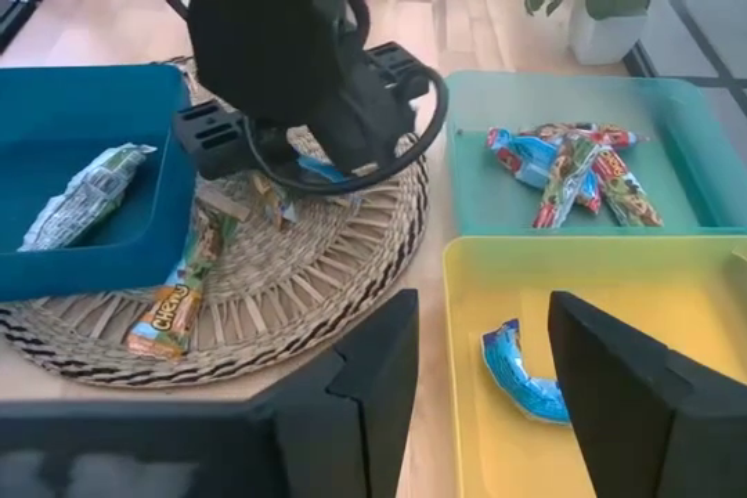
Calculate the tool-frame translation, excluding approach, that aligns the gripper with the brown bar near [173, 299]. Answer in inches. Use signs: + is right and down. [-7.9, 3.5]
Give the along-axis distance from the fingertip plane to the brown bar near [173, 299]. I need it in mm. 184
